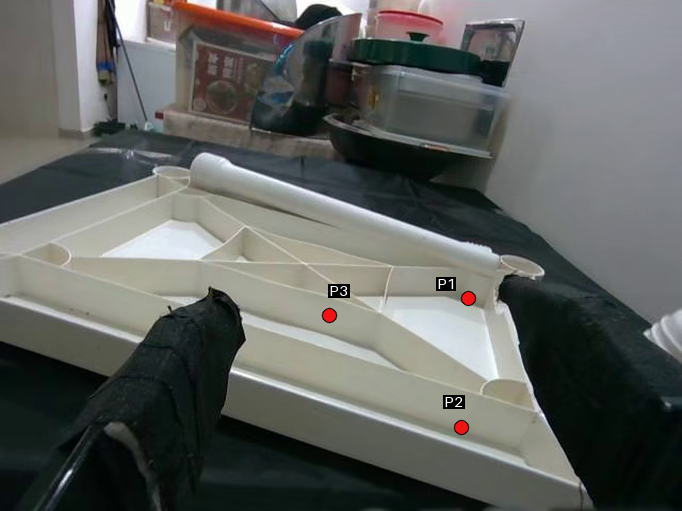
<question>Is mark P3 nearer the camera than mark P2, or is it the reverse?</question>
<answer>mark P2</answer>
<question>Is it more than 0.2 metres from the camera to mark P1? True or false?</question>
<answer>True</answer>
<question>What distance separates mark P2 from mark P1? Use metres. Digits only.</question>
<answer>0.219</answer>
